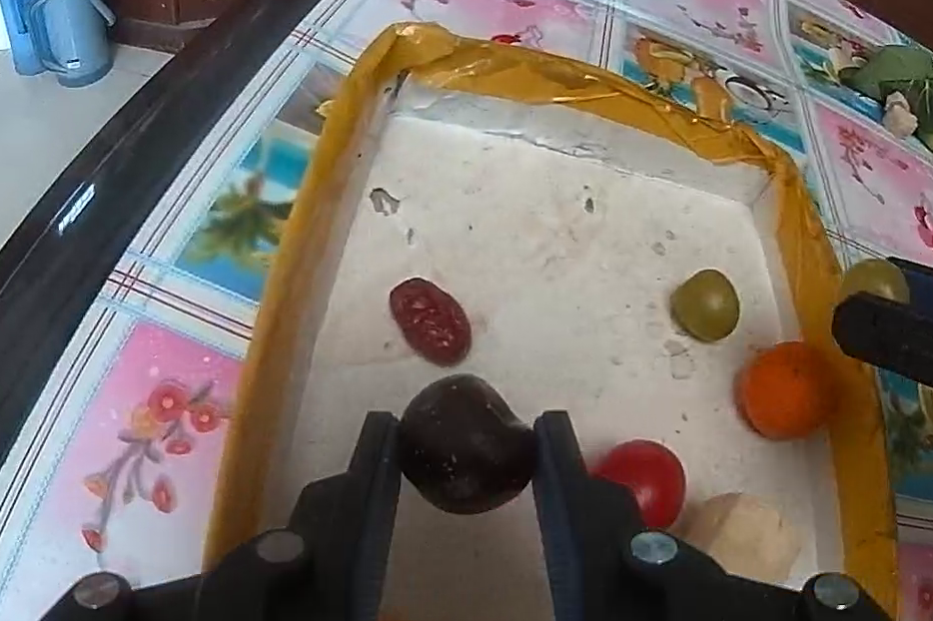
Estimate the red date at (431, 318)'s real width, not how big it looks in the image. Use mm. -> My estimate is 20mm.
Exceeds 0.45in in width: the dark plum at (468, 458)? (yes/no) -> Yes
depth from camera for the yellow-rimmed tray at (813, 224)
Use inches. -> Maybe 8.7in.
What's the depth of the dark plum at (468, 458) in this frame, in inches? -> About 4.2in.
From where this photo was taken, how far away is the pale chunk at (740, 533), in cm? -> Approximately 13.9cm.
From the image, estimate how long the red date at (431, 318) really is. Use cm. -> Probably 3.1cm.
